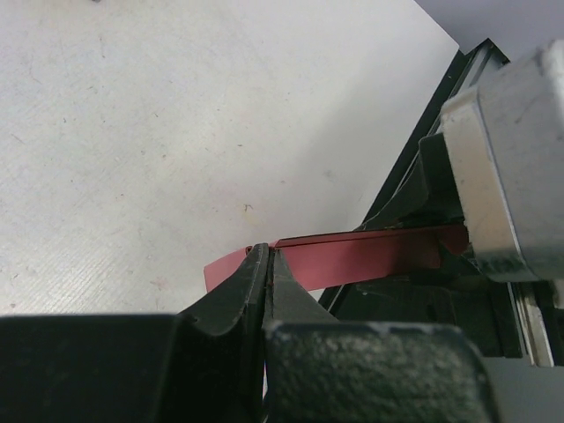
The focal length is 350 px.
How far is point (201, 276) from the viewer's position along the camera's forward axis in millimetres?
288

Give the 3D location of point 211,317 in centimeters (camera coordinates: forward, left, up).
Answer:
(7.5, 1.5, -2.2)

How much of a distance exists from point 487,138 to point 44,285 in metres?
0.283

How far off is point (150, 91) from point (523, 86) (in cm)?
31.1

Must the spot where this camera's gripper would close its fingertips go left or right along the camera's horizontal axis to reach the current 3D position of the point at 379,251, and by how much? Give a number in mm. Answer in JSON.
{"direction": "right", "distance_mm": 57}

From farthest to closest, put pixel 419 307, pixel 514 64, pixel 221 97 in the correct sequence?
pixel 221 97, pixel 419 307, pixel 514 64

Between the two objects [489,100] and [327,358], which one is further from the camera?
[489,100]

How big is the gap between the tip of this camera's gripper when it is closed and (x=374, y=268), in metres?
0.064

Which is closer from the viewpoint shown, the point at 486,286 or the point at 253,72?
the point at 486,286

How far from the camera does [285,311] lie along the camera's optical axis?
0.080 meters

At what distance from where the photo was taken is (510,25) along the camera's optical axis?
0.519m

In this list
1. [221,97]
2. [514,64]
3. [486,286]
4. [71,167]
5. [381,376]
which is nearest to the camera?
[381,376]

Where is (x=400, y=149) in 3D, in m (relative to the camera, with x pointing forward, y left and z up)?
(0.409, -0.142, 0.078)

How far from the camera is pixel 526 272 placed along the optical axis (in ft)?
0.213

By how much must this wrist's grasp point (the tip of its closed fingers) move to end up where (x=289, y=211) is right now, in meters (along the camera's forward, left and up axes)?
(0.185, -0.014, 0.021)

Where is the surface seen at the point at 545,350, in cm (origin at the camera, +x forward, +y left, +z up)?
(10.7, -8.3, -4.2)

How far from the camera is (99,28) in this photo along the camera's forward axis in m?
0.308

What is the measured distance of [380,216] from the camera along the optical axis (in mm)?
193

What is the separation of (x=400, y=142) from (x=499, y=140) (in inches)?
14.54

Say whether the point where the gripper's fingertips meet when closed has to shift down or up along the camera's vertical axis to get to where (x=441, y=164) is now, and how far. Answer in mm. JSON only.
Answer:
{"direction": "up", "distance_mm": 36}

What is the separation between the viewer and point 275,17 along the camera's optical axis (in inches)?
15.30

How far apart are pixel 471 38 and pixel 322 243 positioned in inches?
22.36

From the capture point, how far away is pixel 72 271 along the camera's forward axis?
0.254 metres

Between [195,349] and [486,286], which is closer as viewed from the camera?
[195,349]

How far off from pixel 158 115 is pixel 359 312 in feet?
0.862

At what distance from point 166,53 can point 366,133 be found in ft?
0.741

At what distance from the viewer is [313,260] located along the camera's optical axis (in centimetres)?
16.5
